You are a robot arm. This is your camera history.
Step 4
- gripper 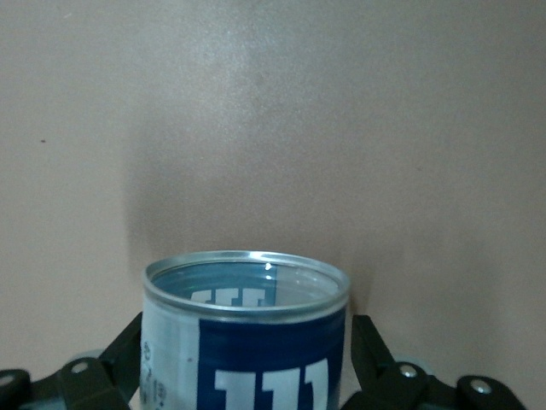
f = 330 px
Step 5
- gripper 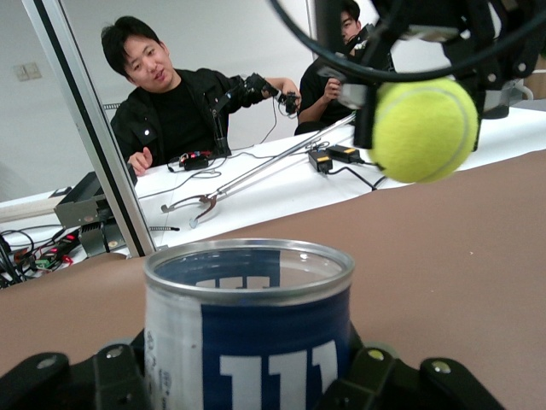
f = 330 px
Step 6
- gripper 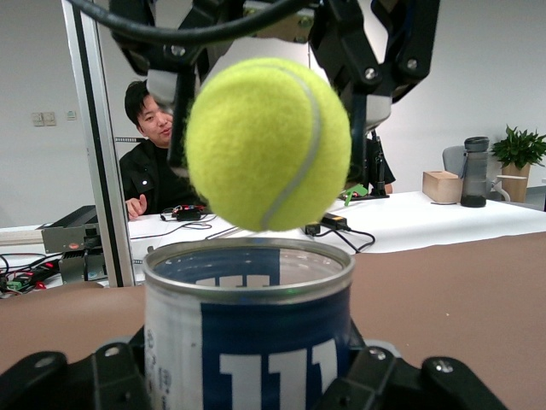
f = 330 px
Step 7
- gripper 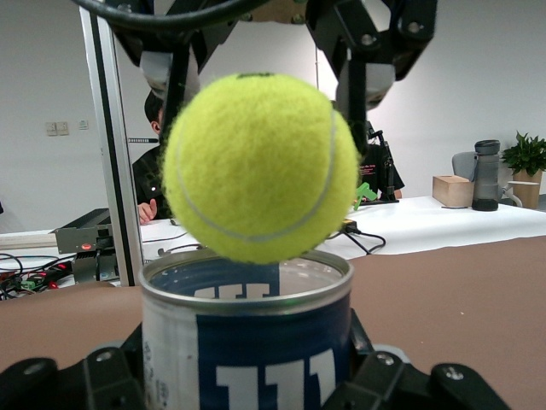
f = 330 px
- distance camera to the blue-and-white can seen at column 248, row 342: 0.10 metres
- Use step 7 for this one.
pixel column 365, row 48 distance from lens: 0.16 metres
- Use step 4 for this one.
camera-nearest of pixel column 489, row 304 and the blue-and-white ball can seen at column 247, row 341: the blue-and-white ball can seen at column 247, row 341
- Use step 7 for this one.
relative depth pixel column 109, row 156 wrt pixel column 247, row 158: 0.47 metres
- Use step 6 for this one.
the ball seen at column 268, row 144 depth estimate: 0.10 metres
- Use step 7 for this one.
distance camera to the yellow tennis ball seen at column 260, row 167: 0.08 metres
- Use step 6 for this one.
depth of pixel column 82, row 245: 0.67 metres
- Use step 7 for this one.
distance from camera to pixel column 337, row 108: 0.18 metres
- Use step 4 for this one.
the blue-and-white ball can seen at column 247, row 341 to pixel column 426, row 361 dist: 0.11 metres
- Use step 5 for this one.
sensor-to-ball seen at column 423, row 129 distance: 0.22 metres
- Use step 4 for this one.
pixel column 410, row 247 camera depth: 0.15 metres
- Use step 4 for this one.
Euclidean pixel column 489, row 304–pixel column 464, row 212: 0.04 metres
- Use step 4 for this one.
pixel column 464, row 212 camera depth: 0.15 metres
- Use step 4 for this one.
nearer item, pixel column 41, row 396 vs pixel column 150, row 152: pixel column 41, row 396
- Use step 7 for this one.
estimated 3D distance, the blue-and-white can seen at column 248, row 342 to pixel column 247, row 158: 0.05 metres
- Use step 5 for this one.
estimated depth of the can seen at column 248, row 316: 0.09 metres
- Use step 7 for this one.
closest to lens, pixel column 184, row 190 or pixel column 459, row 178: pixel column 184, row 190
